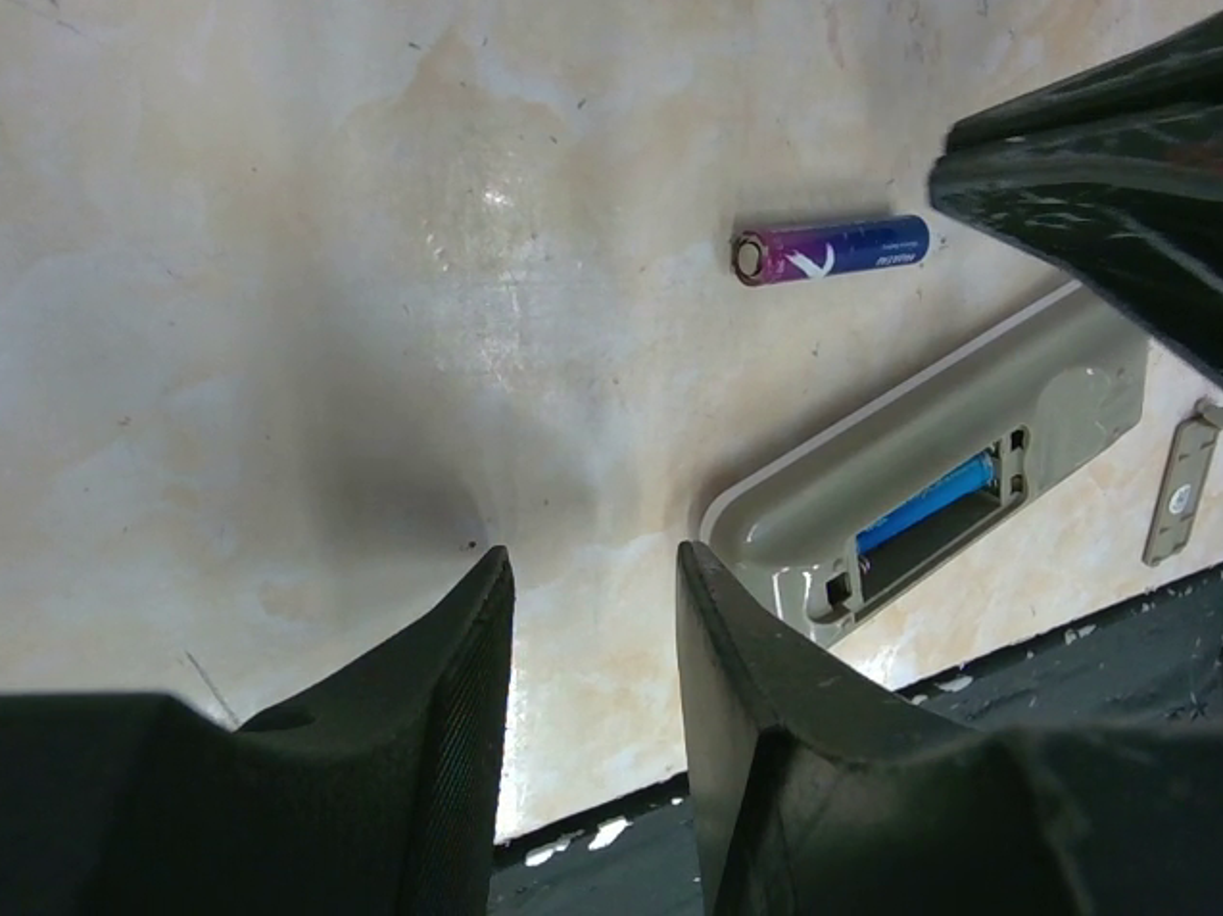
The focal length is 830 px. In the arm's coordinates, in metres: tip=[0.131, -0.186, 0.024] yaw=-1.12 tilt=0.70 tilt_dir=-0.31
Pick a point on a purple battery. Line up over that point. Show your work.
Purple battery: pixel (786, 254)
Going straight down, the gripper lands at: (561, 530)
Offset right in the picture ≈ 0.040 m
Offset up in the picture ≈ 0.052 m
Picture right, in the arm's axes = (cos(yaw), sin(yaw)) = (cos(-1.12), sin(-1.12)) = (0.436, -0.900)
Picture up, in the arm's axes = (-sin(yaw), cos(yaw)) = (0.900, 0.436)
Move = offset right × picture right + offset up × picture up = 0.040 × (0.436, -0.900) + 0.052 × (0.900, 0.436) = (0.064, -0.013) m
Target = tip + move = (0.131, -0.186) + (0.064, -0.013) = (0.195, -0.199) m
Distance to move = √(0.064² + (-0.013)²) = 0.065 m
Lined up already (within 0.02 m)? 0.065 ≥ 0.02, so no
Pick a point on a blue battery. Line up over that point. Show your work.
Blue battery: pixel (972, 475)
Going straight down, the gripper lands at: (561, 530)
Offset right in the picture ≈ 0.093 m
Offset up in the picture ≈ 0.000 m
Picture right, in the arm's axes = (cos(yaw), sin(yaw)) = (cos(-1.12), sin(-1.12)) = (0.436, -0.900)
Picture up, in the arm's axes = (-sin(yaw), cos(yaw)) = (0.900, 0.436)
Move = offset right × picture right + offset up × picture up = 0.093 × (0.436, -0.900) + 0.000 × (0.900, 0.436) = (0.041, -0.084) m
Target = tip + move = (0.131, -0.186) + (0.041, -0.084) = (0.172, -0.270) m
Distance to move = √(0.041² + (-0.084)²) = 0.093 m
Lined up already (within 0.02 m)? 0.093 ≥ 0.02, so no
